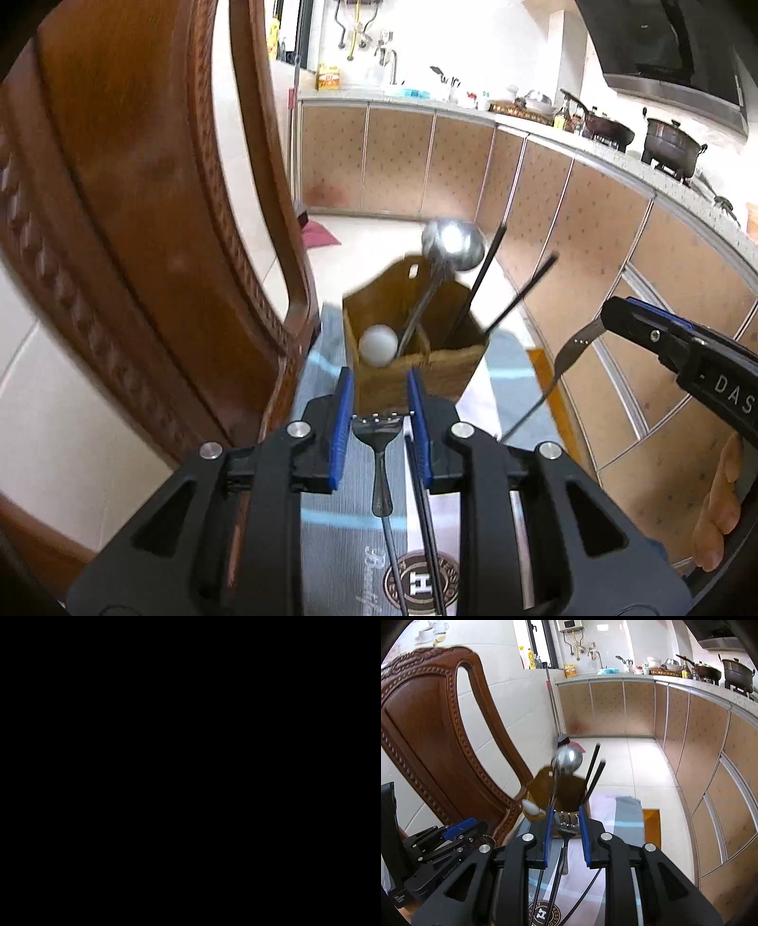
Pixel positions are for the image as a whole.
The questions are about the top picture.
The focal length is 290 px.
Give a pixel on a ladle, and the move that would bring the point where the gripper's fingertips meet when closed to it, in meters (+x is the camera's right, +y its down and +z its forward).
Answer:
[452, 239], offset (0.072, -0.096, 0.143)

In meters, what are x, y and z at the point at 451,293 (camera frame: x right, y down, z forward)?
(0.080, -0.010, 0.311)

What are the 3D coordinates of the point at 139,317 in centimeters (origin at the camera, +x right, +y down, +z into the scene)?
(-12.1, 0.7, 11.2)

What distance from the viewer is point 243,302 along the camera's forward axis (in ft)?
0.742

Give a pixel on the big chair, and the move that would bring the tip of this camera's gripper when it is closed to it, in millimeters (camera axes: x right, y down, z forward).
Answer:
[142, 227], offset (-123, -74, -18)

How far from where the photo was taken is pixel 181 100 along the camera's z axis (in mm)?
123

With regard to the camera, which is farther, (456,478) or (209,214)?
(209,214)

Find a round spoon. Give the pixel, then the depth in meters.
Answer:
(377, 344), 0.247 meters

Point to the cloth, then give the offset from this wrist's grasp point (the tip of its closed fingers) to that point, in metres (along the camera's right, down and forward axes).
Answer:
(342,535), offset (-0.038, 0.209, 0.103)

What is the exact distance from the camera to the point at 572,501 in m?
0.047

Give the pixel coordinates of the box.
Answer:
[417, 360]

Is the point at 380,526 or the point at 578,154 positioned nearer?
the point at 380,526

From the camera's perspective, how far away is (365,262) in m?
1.420

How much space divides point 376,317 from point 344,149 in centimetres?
152.0

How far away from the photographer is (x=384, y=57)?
1441 mm

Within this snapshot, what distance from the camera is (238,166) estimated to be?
81.4 centimetres

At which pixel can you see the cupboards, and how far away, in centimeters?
[591, 247], 73.8 centimeters

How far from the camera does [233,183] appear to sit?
0.805 meters

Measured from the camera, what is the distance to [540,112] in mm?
1179

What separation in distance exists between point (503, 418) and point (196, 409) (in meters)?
0.357

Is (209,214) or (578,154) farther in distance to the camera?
(578,154)

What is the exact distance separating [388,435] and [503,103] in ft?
5.920

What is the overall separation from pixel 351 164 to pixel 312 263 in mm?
671
